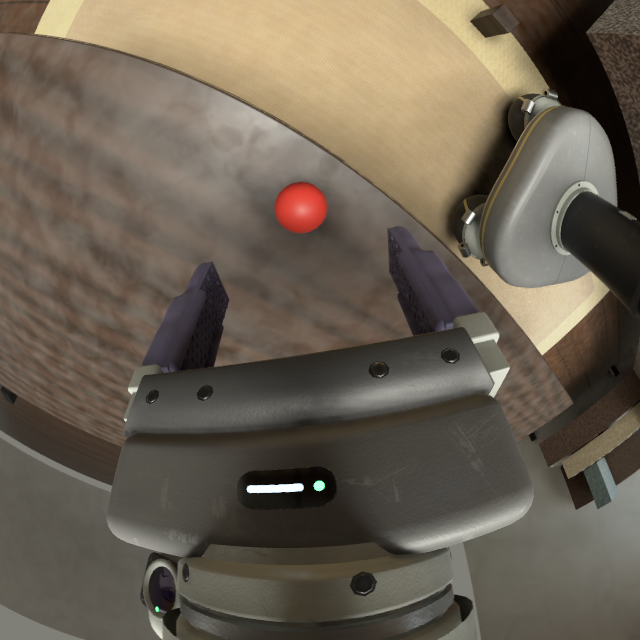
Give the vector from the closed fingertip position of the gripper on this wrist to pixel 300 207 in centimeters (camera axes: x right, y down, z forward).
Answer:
(-0.5, -5.4, 4.8)

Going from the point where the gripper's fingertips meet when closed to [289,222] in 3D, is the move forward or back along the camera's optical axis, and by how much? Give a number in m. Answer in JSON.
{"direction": "forward", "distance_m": 0.057}

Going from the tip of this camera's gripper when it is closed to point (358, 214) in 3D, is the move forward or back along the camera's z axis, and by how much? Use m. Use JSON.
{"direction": "forward", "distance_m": 0.092}

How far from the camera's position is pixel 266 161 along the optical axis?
0.203 metres

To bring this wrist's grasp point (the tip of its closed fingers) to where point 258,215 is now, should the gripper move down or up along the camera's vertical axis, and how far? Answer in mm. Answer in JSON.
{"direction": "up", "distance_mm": 63}

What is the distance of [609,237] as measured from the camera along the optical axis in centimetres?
30.2

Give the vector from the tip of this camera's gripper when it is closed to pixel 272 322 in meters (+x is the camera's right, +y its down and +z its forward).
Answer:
(-0.045, 0.033, 0.171)

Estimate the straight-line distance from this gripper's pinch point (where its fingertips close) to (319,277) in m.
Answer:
0.136

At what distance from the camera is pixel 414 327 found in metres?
0.114

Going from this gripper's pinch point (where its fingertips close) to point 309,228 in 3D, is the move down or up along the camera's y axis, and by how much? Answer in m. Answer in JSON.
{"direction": "up", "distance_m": 0.043}

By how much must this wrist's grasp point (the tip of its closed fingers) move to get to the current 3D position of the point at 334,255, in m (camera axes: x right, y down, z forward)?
(0.024, -0.033, 0.119)

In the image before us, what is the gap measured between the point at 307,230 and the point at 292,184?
40 millimetres

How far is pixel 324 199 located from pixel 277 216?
0.131 feet

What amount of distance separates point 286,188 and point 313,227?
0.126 feet

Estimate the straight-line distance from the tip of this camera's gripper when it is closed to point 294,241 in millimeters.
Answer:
115

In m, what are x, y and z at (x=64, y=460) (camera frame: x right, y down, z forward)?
(-3.421, 1.881, 2.291)

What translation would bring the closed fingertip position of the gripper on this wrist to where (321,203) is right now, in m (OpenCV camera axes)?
(0.011, -0.060, 0.055)

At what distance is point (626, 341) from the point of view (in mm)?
1417

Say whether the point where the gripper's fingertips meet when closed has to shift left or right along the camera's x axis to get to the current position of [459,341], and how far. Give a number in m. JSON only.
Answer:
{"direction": "right", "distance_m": 0.044}

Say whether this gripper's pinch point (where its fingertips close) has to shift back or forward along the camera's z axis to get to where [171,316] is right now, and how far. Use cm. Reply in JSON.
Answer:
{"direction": "back", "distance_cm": 4.0}
